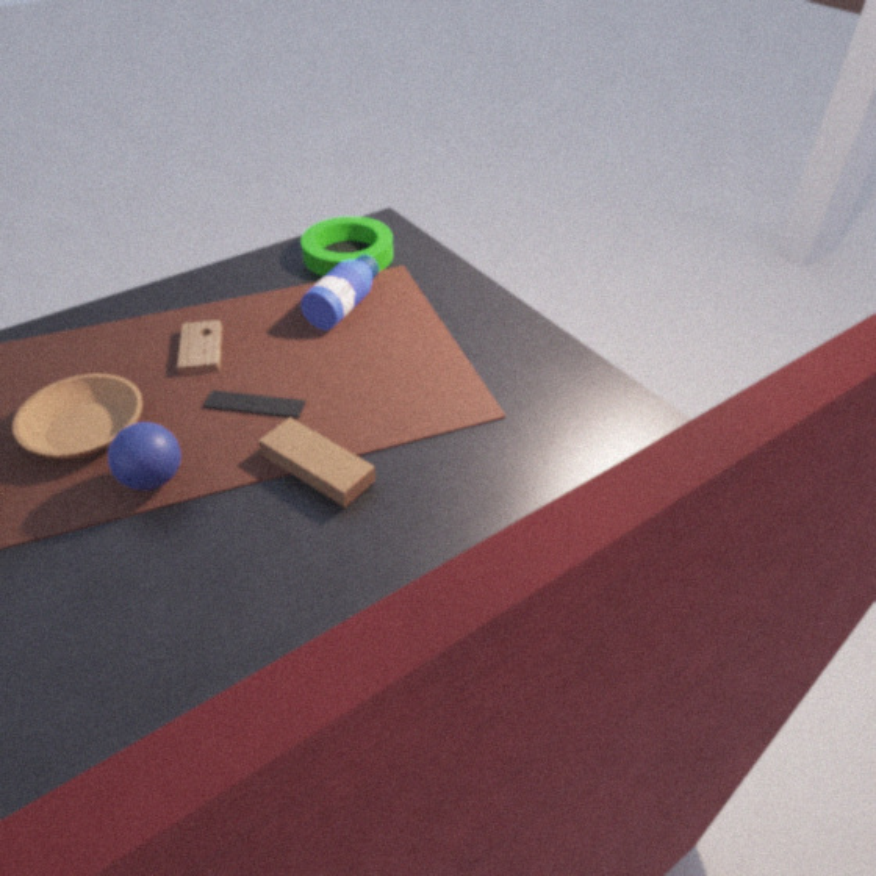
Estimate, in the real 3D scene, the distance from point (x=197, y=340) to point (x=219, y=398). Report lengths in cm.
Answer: roughly 9.2 cm
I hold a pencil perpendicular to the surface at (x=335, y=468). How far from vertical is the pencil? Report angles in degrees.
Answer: roughly 0 degrees
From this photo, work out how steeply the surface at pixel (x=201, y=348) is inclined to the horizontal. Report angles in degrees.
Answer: roughly 0 degrees
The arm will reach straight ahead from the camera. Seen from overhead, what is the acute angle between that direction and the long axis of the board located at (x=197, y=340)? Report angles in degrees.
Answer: roughly 11 degrees
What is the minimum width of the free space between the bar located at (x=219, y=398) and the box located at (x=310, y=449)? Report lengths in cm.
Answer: roughly 1.8 cm
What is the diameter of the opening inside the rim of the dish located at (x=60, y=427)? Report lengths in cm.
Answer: roughly 10.2 cm
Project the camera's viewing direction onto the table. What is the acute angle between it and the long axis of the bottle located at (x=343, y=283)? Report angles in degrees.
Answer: roughly 26 degrees
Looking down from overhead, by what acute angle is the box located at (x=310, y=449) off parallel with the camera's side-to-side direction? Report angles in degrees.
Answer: roughly 37 degrees
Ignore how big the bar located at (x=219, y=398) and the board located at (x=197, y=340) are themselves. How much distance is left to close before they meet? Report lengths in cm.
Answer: roughly 3.2 cm
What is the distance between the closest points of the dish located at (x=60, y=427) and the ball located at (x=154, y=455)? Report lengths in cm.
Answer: roughly 1.9 cm
